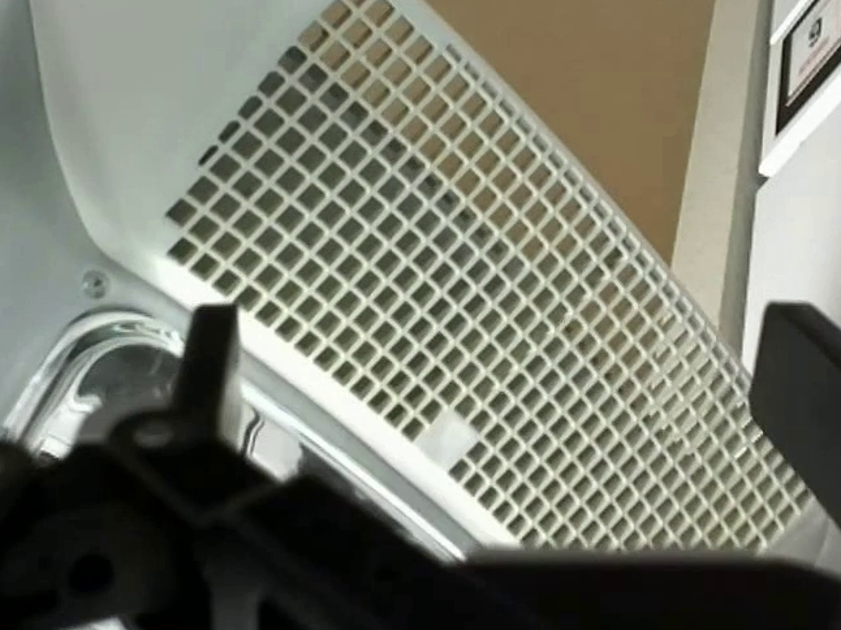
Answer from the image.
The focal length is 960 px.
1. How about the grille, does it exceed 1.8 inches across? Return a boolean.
True
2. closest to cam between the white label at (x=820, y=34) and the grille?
The grille.
